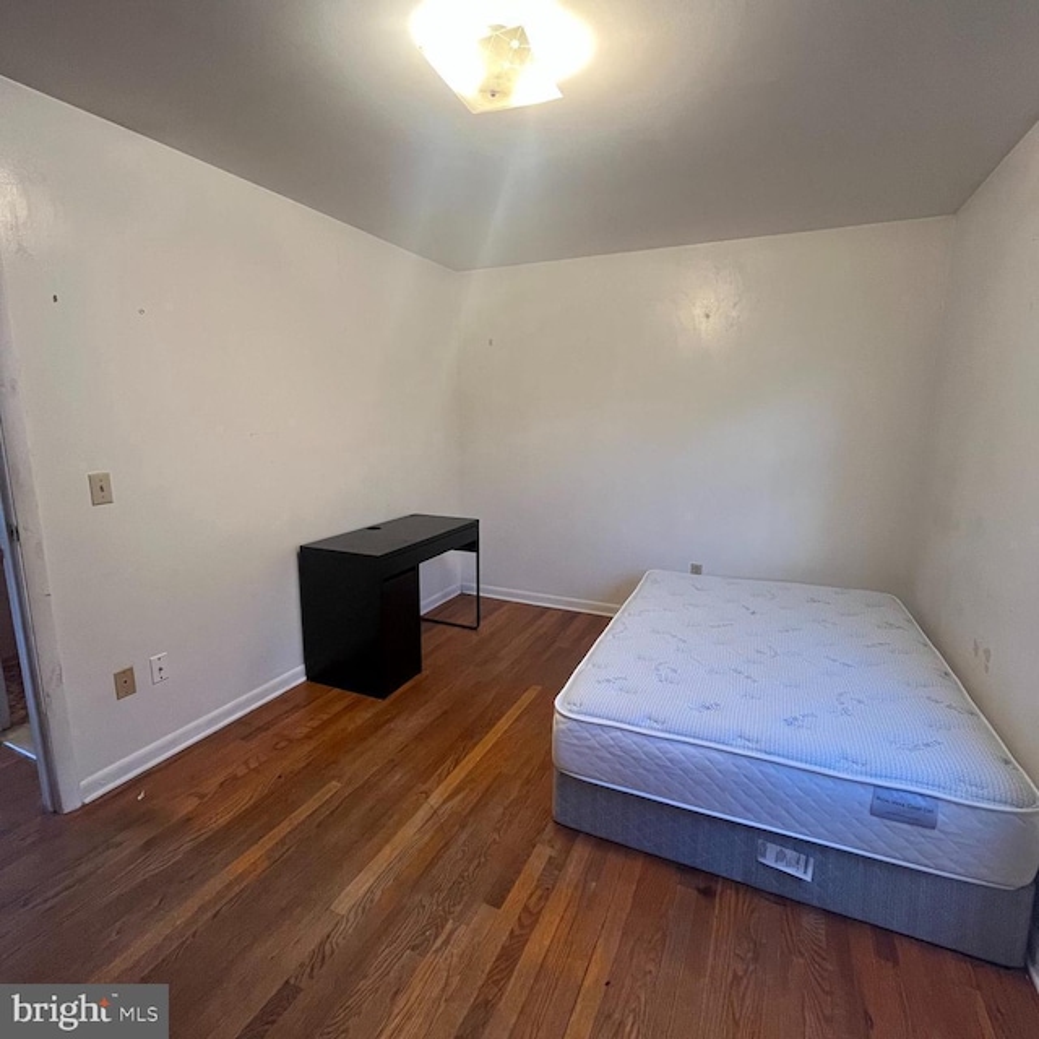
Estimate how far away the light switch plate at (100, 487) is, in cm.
188.9
